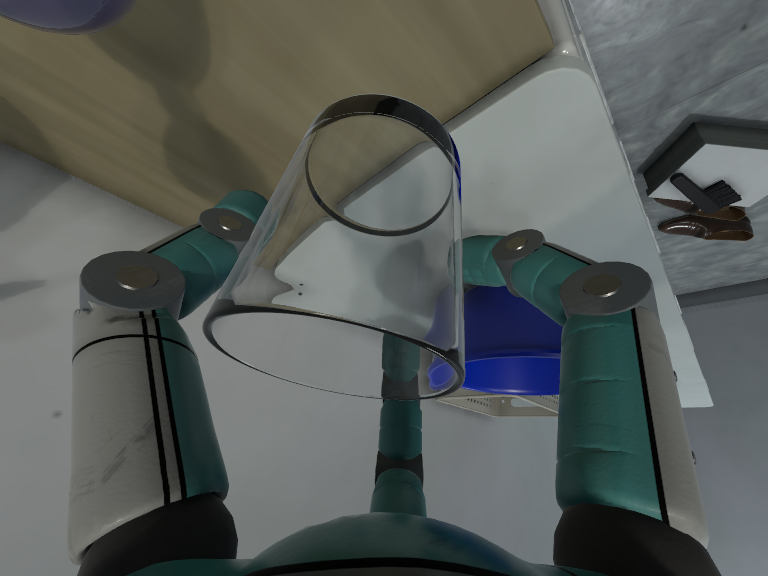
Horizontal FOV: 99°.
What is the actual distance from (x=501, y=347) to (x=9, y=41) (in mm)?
460

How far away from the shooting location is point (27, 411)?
0.27m

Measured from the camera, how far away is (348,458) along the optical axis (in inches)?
19.20

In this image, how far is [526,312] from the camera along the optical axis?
1.189ft

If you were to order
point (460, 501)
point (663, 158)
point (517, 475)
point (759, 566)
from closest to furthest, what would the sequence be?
point (460, 501)
point (517, 475)
point (663, 158)
point (759, 566)

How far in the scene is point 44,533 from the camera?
0.861 ft

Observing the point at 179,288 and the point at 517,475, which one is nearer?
the point at 179,288

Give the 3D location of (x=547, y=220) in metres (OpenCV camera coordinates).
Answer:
(0.156, -0.064, 0.310)

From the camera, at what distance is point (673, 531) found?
0.136 feet

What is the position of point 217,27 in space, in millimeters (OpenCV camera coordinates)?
(-102, -160, 200)

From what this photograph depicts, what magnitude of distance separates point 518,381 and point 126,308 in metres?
0.53

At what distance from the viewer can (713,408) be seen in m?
1.54

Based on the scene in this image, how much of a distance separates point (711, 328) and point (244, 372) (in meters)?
2.21

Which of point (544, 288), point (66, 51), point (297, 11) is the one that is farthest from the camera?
point (66, 51)

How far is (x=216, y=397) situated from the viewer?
0.38 meters

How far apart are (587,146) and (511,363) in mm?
360

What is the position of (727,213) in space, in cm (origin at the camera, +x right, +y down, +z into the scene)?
(123.1, -26.7, 116.7)

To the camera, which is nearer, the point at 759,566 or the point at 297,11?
the point at 297,11

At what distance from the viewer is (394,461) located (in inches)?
4.88

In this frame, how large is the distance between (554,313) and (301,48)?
0.22 metres

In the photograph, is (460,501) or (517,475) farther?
(517,475)

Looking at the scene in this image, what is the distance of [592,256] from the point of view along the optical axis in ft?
1.16

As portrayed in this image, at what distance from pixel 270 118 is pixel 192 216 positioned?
0.19 m
